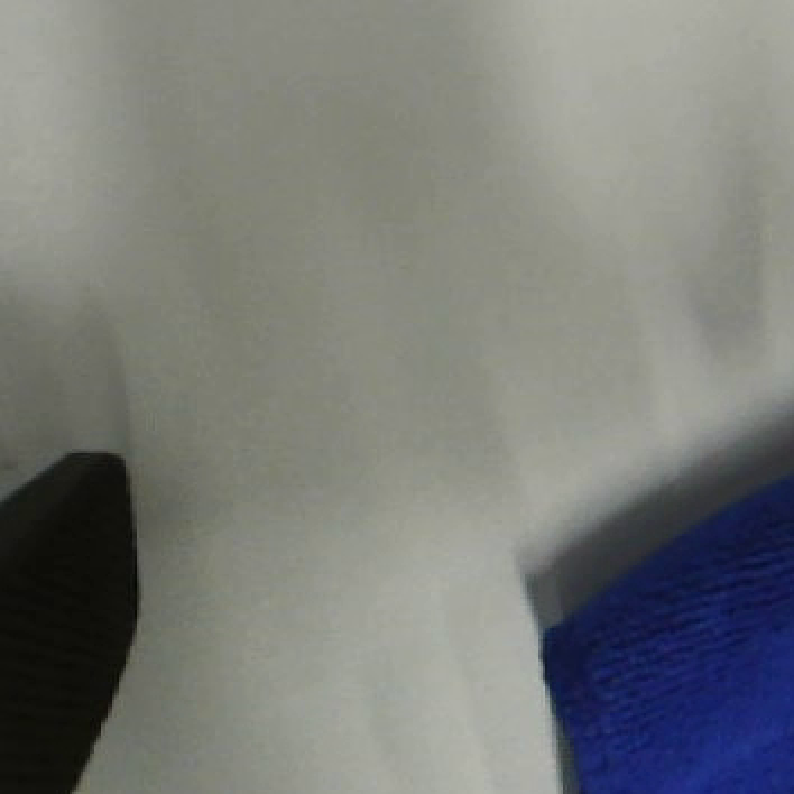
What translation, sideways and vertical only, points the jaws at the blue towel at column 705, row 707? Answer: 3 cm to the right / 4 cm down
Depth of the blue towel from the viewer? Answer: approximately 15 cm
